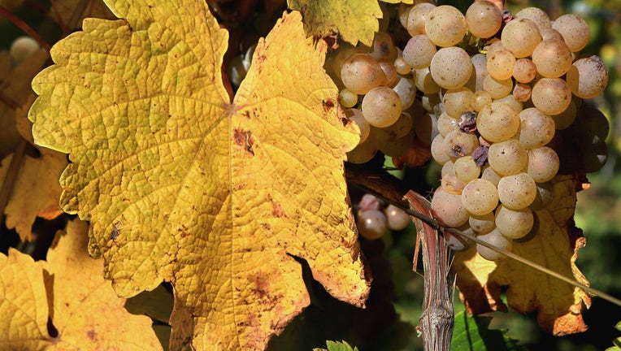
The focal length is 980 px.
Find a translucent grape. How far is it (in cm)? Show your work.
Position in the image: (497, 122)
Endpoints: (476, 123), (518, 121)
Apparent size = sqrt((518 - 476)^2 + (123 - 121)^2) = 42 px
Physical size ≈ 1.4 cm
Depth = focal length * physical size / apparent size = 980 * 1.4 / 42 = 32.7 cm
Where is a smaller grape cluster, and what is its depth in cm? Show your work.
Position in the image: (376, 97)
Endpoints: (363, 48), (391, 155)
Apparent size = sqrt((391 - 363)^2 + (155 - 48)^2) = 111 px
Physical size ≈ 3.7 cm
Depth = focal length * physical size / apparent size = 980 * 3.7 / 111 = 32.7 cm
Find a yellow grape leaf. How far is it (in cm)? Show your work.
Position in the image: (527, 279)
Endpoints: (484, 312), (578, 184)
Apparent size = sqrt((578 - 484)^2 + (312 - 184)^2) = 159 px
Physical size ≈ 6.0 cm
Depth = focal length * physical size / apparent size = 980 * 6.0 / 159 = 37.0 cm
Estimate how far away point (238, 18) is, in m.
0.386
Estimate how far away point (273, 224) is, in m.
0.324
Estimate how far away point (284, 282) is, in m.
0.326
